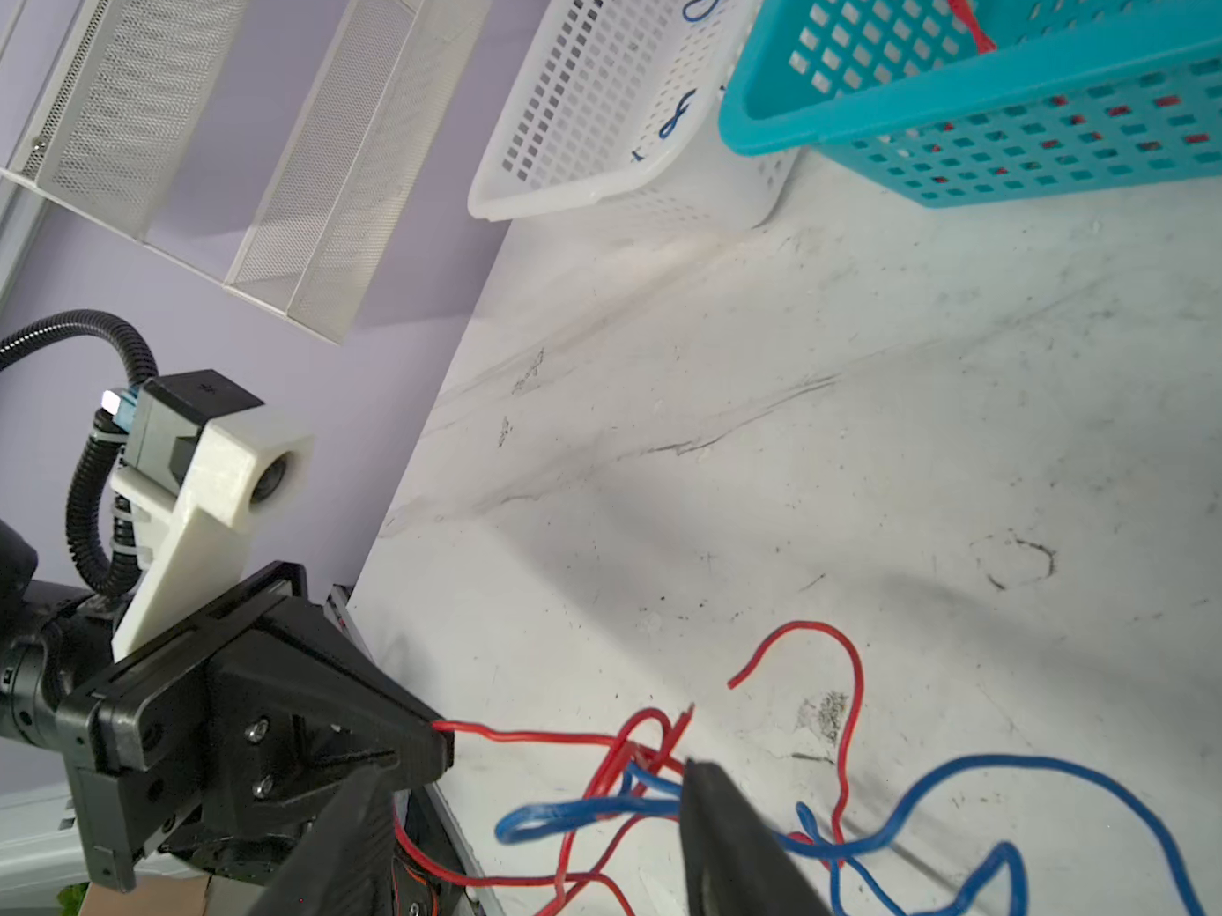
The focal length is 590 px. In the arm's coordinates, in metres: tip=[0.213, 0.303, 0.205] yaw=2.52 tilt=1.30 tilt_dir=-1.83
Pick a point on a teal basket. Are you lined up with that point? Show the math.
Teal basket: pixel (1112, 107)
Where the gripper would land if lowered straight down: (981, 865)
Gap right in the picture ≈ 0.130 m
Gap up in the picture ≈ 0.163 m
Picture right, in the arm's axes = (cos(yaw), sin(yaw)) = (cos(2.52), sin(2.52)) = (-0.813, 0.582)
Picture up, in the arm's axes = (-sin(yaw), cos(yaw)) = (-0.582, -0.813)
Move = gap right × picture right + gap up × picture up = 0.130 × (-0.813, 0.582) + 0.163 × (-0.582, -0.813) = (-0.201, -0.057) m
New position = tip + move = (0.213, 0.303) + (-0.201, -0.057) = (0.012, 0.246) m
Length of the move = √((-0.201)² + (-0.057)²) = 0.209 m
Lined up (within 0.02 m)? 0.209 ≥ 0.02, so no
